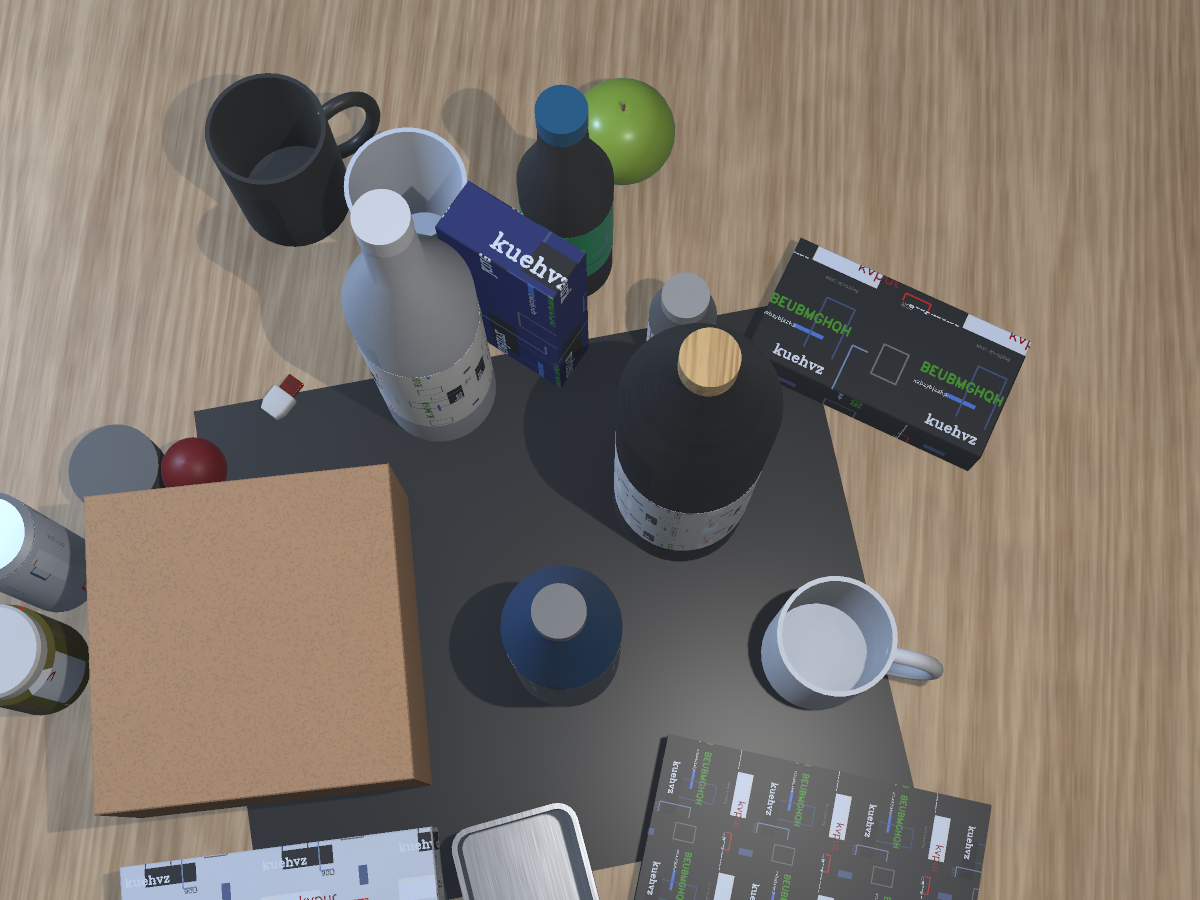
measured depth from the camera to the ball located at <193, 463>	101 cm
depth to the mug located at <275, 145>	110 cm
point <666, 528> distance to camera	94 cm
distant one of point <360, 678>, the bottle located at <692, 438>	point <360, 678>
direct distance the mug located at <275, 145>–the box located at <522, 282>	30 cm
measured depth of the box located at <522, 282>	90 cm
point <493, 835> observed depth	100 cm
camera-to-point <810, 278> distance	105 cm
